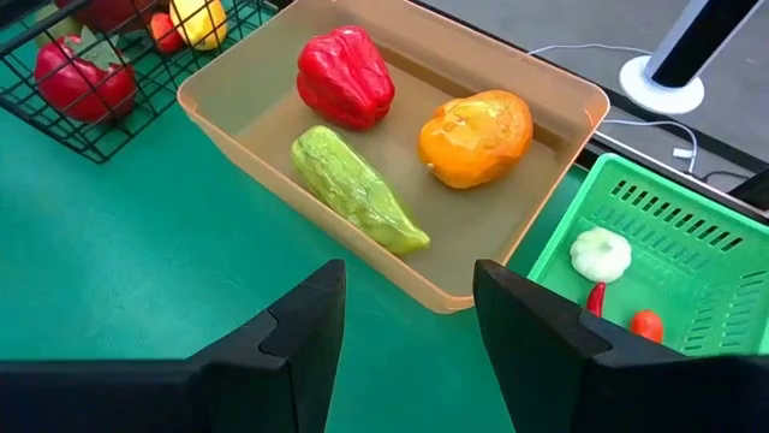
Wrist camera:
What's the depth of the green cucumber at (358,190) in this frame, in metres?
The camera is 0.255 m from the green cucumber at (358,190).
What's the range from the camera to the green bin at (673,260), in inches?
The camera is 10.4 in from the green bin at (673,260).
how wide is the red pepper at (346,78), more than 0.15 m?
No.
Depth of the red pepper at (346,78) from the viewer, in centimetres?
Roughly 29.6 cm.
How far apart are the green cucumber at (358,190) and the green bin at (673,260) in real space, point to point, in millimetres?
They're about 219 mm apart.
